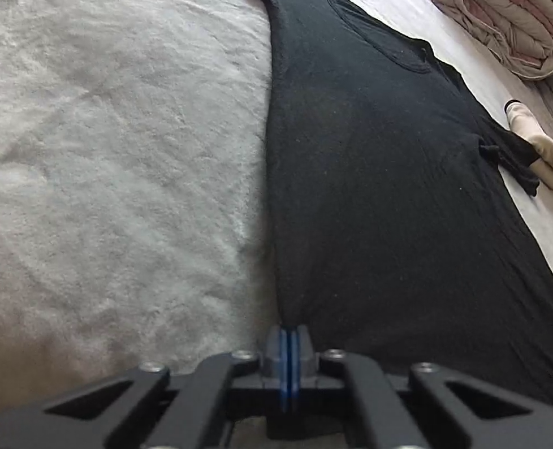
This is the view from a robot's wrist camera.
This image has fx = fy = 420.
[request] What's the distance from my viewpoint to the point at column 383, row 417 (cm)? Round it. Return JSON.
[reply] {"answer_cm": 7}
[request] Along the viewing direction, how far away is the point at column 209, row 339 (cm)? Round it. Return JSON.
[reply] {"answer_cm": 18}
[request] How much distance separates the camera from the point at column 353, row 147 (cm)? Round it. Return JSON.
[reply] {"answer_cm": 32}
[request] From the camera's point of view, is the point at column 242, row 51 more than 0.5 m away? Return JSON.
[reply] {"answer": false}
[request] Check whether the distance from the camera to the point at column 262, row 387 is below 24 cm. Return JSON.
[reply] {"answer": true}
